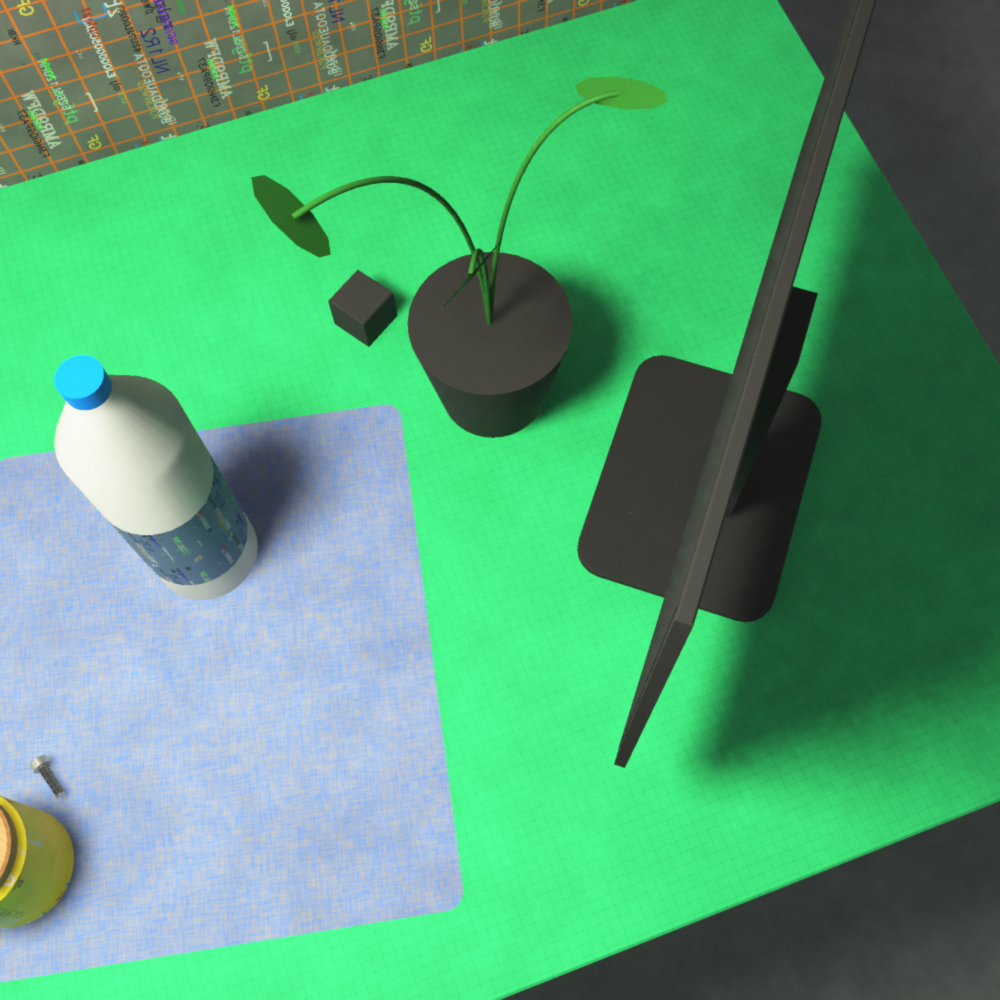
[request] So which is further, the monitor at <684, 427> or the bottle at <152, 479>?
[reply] monitor
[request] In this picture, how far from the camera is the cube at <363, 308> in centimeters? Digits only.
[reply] 104.0
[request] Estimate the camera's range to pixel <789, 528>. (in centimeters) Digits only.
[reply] 98.7
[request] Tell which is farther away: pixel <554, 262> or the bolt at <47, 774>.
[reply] pixel <554, 262>
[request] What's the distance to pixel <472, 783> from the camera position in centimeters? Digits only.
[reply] 92.0
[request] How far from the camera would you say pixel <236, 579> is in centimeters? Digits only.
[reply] 97.3
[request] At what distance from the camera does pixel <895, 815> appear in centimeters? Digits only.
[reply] 90.5
